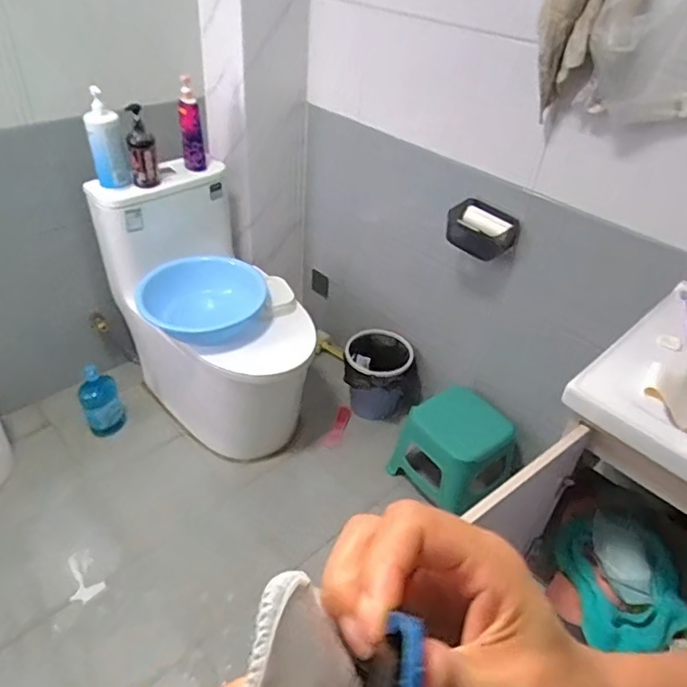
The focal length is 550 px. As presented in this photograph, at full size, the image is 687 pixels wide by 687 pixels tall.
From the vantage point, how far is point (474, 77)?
120.5 centimetres

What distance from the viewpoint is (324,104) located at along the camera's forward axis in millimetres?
1508

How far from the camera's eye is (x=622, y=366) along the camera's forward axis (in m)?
0.863

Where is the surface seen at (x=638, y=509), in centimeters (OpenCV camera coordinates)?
(60.5, 34.1, 112.3)

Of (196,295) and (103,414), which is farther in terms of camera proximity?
(103,414)

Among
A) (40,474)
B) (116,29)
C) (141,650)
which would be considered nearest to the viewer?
(141,650)

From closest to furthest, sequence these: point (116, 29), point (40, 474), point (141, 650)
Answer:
1. point (141, 650)
2. point (116, 29)
3. point (40, 474)

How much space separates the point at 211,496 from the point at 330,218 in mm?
895

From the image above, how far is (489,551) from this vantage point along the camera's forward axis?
0.197 m

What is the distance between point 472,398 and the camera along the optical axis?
148.1 centimetres

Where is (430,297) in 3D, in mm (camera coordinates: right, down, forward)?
(240, -125, 1511)

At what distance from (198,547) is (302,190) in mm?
1072

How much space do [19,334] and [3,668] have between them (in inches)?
32.19

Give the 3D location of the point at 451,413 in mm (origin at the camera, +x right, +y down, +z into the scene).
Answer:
(283, 184, 1442)

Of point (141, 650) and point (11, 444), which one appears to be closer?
point (141, 650)

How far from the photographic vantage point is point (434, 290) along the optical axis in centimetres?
149.1

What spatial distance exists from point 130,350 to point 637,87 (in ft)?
4.768

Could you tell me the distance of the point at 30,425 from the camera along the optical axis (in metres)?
1.537

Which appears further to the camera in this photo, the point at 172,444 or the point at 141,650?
the point at 172,444

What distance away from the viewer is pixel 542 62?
1015 millimetres

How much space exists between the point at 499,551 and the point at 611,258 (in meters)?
1.113

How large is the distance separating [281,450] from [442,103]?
3.326 feet

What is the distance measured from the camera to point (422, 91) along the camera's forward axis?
1304 millimetres
